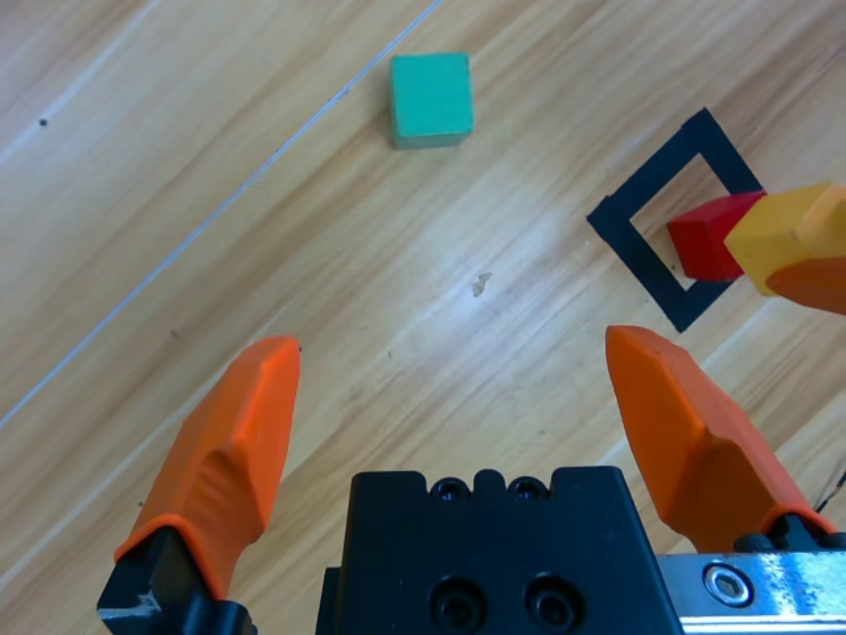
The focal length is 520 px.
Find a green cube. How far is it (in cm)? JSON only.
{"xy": [431, 98], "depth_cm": 26.7}
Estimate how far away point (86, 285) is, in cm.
29.9
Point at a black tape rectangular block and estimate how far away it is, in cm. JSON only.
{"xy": [633, 238], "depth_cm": 33.2}
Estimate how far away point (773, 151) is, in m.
0.333
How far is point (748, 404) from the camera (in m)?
0.359
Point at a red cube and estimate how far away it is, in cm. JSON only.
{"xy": [707, 241], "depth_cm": 30.0}
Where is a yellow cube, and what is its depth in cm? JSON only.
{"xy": [791, 232], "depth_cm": 23.8}
